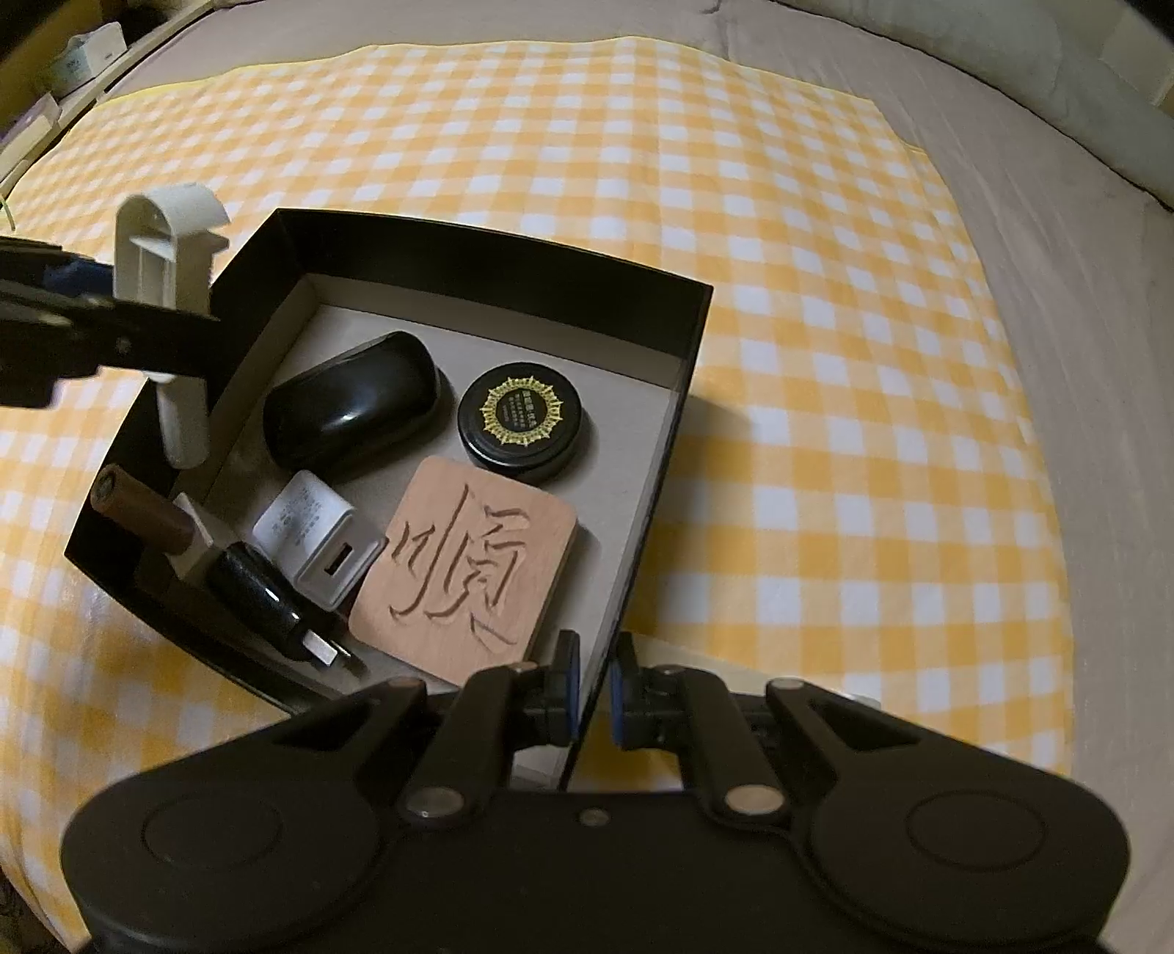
Input: To widen the gap between the brown cylinder near (173, 538) and the gold emblem, which way in the picture should the brown cylinder near (173, 538) be slid, right or left?
Output: left
Input: In the camera's view, should the gripper head left or right to get from the brown cylinder near (173, 538) to the gold emblem?
Output: right
Input: Sorting the brown cylinder near (173, 538) and the gold emblem by pixel row counted from the top, largest first, which ends up first in the list: the brown cylinder near (173, 538) or the gold emblem?
Output: the brown cylinder
Input: In which direction, left or right, would the yellow-and-white checked cloth near (858, 518) travel across the frame if it were brought toward the middle?
Output: left
